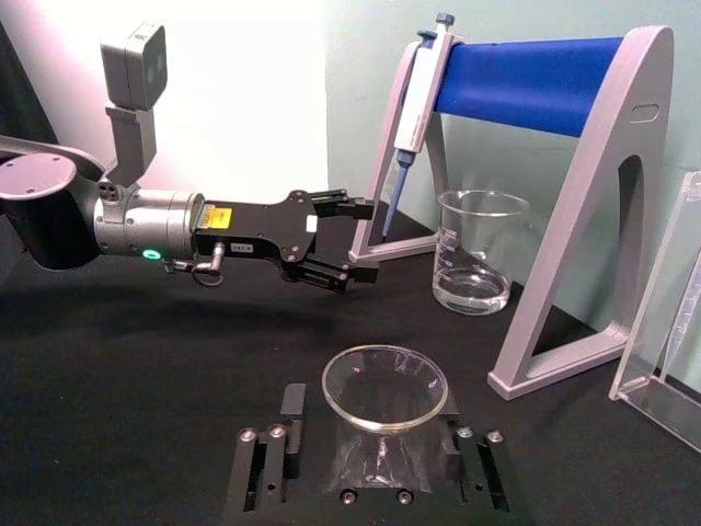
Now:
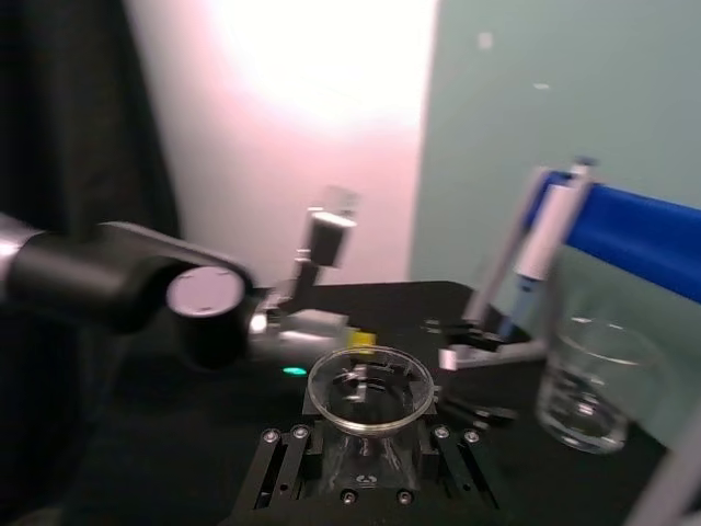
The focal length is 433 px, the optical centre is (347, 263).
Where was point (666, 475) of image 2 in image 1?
[525, 301]
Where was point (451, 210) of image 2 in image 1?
[357, 126]
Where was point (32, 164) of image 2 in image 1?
out of view
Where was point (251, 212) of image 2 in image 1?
hidden
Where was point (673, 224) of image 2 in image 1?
[522, 60]
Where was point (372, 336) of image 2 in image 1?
[229, 212]
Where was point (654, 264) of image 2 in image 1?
[509, 105]
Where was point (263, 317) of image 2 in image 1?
[99, 195]
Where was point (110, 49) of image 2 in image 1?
out of view
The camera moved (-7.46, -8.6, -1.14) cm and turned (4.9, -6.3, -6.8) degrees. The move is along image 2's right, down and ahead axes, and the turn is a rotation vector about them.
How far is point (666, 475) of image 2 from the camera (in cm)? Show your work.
Match in image 1: (525, 301)
Lens distortion: small
With the camera's turn undone = (525, 301) rotated by (-4.9, 6.3, 6.8) degrees = (578, 367)
Shift in y = 367 − 475 = -108 px
Pixels from centre = 367 − 263 = 104 px
Depth = (focal length × move down − pixels from centre × move ahead) ÷ shift = (433 × (-8.6) − 104 × (-1.14)) ÷ (-108) = (-3723.8 − (-118.56)) ÷ (-108) = -3605.24 ÷ (-108) = 33.4 cm
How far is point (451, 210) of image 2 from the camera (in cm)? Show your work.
Match in image 1: (357, 126)
Lens distortion: small
With the camera's turn undone = (357, 126) rotated by (-4.9, 6.3, 6.8) degrees = (418, 169)
Shift in y = 169 − 210 = -41 px
Pixels from centre = 169 − 263 = -94 px
Depth = (focal length × move down − pixels from centre × move ahead) ÷ shift = (433 × (-8.6) − (-94) × (-1.14)) ÷ (-41) = (-3723.8 − 107.16) ÷ (-41) = -3830.96 ÷ (-41) = 93.4 cm
